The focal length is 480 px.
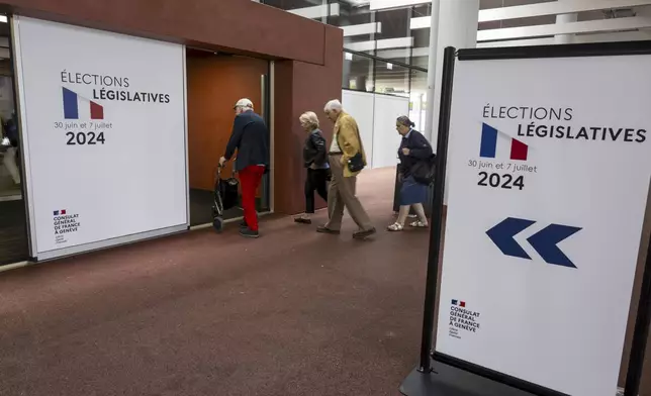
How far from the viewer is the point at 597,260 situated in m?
1.98

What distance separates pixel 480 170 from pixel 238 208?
516 cm

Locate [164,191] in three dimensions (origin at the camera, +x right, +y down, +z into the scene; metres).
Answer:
(-1.78, -0.07, 5.34)

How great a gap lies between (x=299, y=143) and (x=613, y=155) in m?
5.04

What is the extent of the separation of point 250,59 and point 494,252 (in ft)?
17.8

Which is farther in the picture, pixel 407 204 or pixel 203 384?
pixel 407 204

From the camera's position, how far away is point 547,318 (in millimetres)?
2121

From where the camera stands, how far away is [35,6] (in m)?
3.82

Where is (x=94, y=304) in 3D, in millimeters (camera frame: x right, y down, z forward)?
(-1678, 775, 3516)

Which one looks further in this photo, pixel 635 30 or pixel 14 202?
pixel 635 30

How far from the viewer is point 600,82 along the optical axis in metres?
1.88

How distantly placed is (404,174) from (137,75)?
318 cm

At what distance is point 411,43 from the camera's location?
45.3ft

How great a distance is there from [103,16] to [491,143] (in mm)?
3699

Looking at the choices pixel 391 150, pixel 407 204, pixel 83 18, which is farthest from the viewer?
pixel 391 150

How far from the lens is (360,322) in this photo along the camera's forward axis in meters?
3.29

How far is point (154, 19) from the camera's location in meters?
4.71

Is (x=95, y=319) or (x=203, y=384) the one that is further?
(x=95, y=319)

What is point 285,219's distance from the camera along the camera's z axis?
6.52 m

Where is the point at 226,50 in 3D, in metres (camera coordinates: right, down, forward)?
(-1.16, -1.74, 5.68)

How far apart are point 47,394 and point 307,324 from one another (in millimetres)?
1522

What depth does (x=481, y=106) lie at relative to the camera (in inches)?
84.6

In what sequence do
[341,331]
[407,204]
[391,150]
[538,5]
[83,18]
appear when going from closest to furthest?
[341,331]
[83,18]
[407,204]
[538,5]
[391,150]
